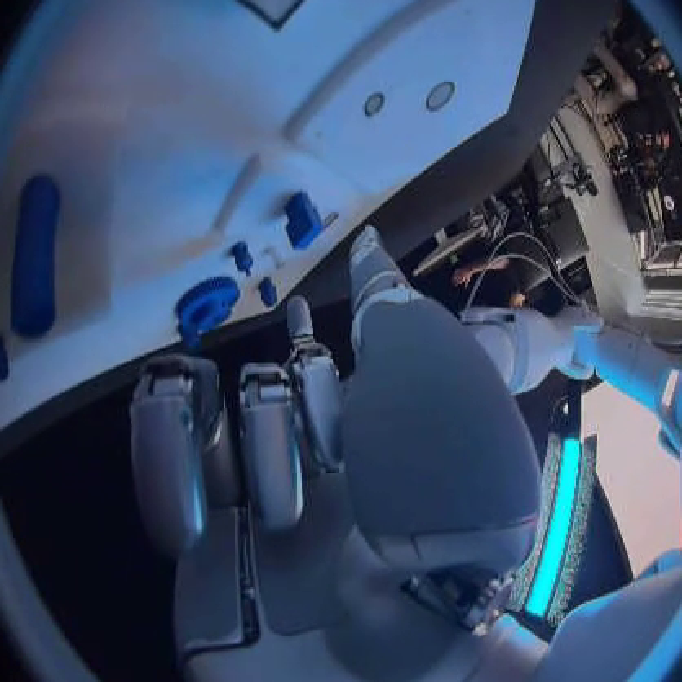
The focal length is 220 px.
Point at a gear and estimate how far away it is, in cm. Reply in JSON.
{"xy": [208, 301], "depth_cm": 16.4}
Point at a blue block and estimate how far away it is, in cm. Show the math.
Location: (304, 217)
Opposite edges: (286, 228), (319, 212)
Span in the image = √((319 - 286)² + (228 - 212)²) = 37 px
Physical span ≈ 2.4 cm
Distance from the camera = focal length · physical span / span in the image = 220 · 2.4 / 37 = 14.3 cm
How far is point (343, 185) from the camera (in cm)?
15.3
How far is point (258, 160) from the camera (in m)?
0.092
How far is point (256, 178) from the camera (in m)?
0.098
